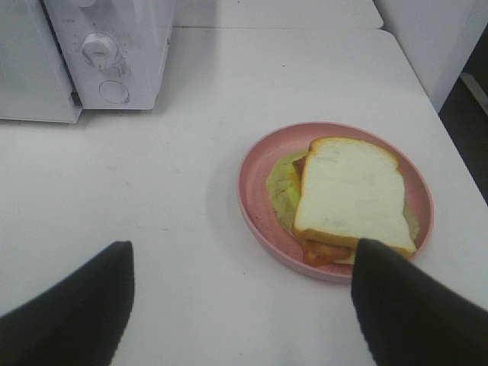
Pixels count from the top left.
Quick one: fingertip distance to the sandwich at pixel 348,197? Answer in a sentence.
The sandwich at pixel 348,197 sits 276 millimetres from the gripper's fingertips.

